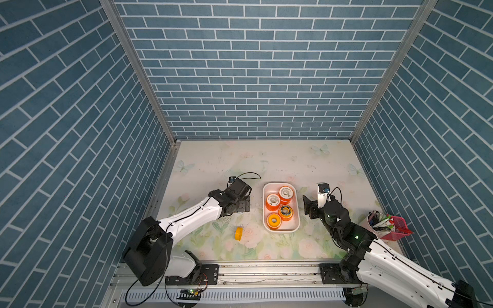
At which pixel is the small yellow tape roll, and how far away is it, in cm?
(238, 234), 81.0 cm
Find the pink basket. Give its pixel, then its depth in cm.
(400, 228), 80.1 cm
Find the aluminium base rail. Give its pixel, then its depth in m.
(325, 272), 0.752 m
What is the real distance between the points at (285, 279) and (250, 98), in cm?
87.0
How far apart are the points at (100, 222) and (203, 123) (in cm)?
69.8
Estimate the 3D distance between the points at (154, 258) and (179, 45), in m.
0.830
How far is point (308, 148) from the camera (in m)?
1.210
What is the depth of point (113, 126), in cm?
75.4
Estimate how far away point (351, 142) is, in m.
1.255
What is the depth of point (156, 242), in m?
0.415
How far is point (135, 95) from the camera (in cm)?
89.6
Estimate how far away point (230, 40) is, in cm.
81.9
